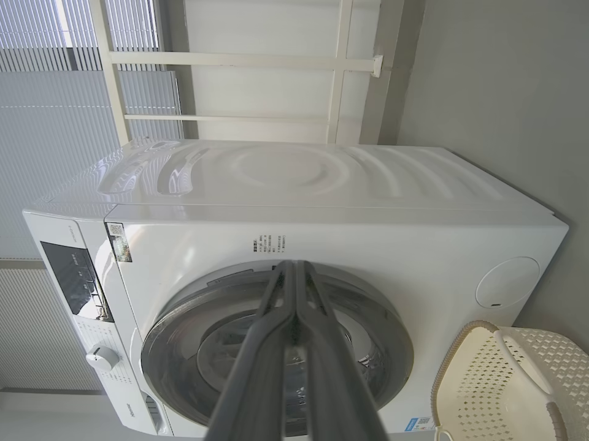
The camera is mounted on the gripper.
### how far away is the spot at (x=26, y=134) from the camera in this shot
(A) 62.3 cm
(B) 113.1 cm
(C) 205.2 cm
(B) 113.1 cm

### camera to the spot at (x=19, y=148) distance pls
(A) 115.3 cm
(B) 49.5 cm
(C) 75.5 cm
(A) 115.3 cm

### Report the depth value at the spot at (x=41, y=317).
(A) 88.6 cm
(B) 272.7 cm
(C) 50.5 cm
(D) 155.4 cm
(D) 155.4 cm

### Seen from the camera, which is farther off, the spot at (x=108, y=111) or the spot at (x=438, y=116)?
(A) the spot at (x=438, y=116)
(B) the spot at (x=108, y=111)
(B) the spot at (x=108, y=111)

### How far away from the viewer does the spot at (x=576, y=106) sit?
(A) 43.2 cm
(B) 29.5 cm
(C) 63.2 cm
(A) 43.2 cm

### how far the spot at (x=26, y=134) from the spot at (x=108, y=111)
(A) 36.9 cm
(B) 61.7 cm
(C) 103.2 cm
(A) 36.9 cm

